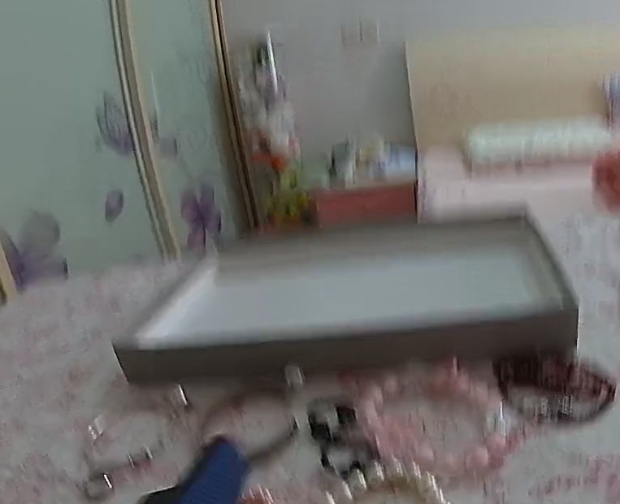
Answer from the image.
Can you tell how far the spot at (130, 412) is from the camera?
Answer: 0.33 meters
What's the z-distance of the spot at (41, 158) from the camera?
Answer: 1.24 meters
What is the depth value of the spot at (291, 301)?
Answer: 0.44 meters
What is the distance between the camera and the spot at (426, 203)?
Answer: 1.73 meters
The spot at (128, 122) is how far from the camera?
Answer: 1.68 meters
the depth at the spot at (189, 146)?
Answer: 2.07 meters
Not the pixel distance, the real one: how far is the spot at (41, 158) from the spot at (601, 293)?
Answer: 1.38 meters
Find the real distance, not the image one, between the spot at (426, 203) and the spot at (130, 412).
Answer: 1.53 meters
